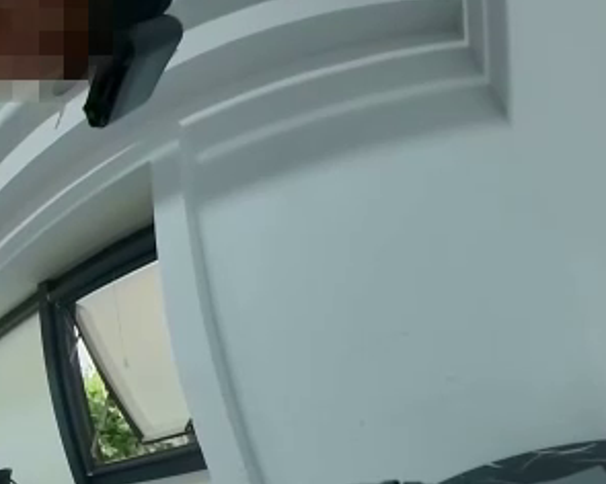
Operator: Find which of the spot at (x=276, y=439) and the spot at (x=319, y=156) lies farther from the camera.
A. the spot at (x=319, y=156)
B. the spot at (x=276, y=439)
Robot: A.
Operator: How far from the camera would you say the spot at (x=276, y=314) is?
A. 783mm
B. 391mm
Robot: A.
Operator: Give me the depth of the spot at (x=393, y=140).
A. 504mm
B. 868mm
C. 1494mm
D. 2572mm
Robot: B.
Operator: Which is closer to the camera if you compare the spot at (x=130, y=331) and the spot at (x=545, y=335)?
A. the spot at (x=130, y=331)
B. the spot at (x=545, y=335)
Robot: B.
